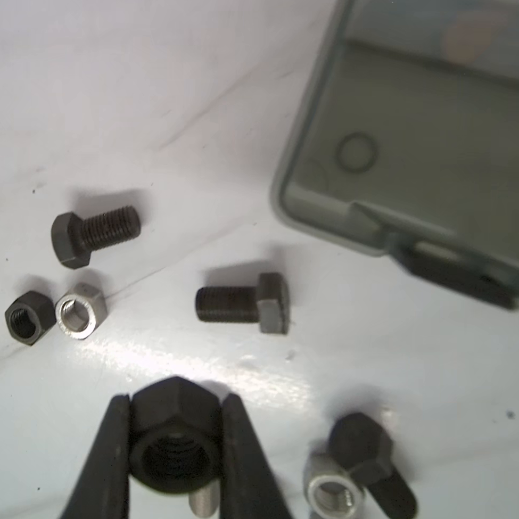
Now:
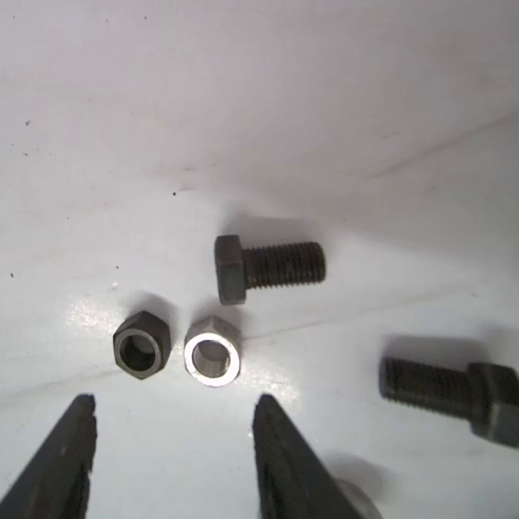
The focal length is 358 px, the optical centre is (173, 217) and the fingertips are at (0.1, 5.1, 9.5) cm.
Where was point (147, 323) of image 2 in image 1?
[28, 298]
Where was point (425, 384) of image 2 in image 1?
[220, 301]
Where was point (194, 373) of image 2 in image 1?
[65, 330]
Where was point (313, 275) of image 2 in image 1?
[125, 231]
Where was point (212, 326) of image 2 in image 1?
[73, 289]
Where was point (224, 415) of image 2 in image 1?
[106, 366]
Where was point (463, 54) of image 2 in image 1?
[198, 40]
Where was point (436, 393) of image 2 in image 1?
[228, 306]
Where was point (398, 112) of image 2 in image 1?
[168, 92]
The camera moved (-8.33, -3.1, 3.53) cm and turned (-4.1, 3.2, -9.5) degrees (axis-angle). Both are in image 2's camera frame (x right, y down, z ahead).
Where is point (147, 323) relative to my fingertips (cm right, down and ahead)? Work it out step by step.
Same point in image 1: (28, 298)
Lens distortion: small
Corrected for the turn = (28, 298) rotated by (4.1, -3.2, 9.5) degrees = (-4, 246)
Parallax in x = -4 - 147 = -151 px
Pixels from centre = -4 - 173 = -177 px
Depth = (focal length × move right - pixels from centre × move ahead) / parallax = (358 × (-8.33) - (-177) × 3.53) / (-151) = (-2982.14 - (-624.81)) / (-151) = -2357.33 / (-151) = 15.6 cm
Right of the camera ≈ -1.1 cm
Down from the camera ≈ 4.3 cm
Offset = (right, down, depth) - fingertips = (-1.1, 4.3, 15.6) - (0.1, 5.1, 9.5) = (-1.2, -0.8, 6.1) cm
Between the fingers? no
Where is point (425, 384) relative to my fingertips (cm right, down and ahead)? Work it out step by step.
Same point in image 1: (220, 301)
Lens distortion: small
Corrected for the turn = (220, 301) rotated by (4.1, -3.2, 9.5) degrees = (187, 279)
Parallax in x = 187 - 425 = -238 px
Pixels from centre = 187 - 173 = 14 px
Depth = (focal length × move right - pixels from centre × move ahead) / parallax = (358 × (-8.33) - 14 × 3.53) / (-238) = (-2982.14 - 49.42) / (-238) = -3031.56 / (-238) = 12.7 cm
Right of the camera ≈ 9.0 cm
Down from the camera ≈ 5.5 cm
Offset = (right, down, depth) - fingertips = (9.0, 5.5, 12.7) - (0.1, 5.1, 9.5) = (8.9, 0.4, 3.2) cm
Between the fingers? no
